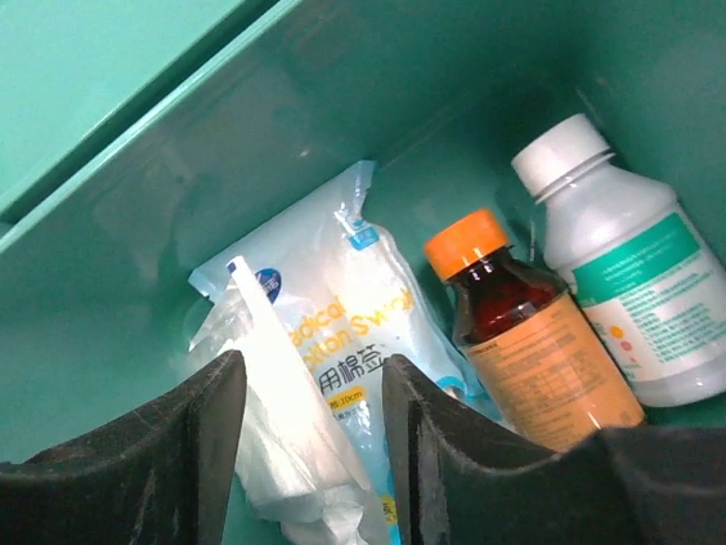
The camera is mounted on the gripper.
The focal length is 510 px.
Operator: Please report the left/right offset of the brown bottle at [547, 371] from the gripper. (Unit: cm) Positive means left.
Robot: -7.4
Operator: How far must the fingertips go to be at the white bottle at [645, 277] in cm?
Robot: 10.4
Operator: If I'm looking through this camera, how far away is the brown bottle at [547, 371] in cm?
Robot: 16.6
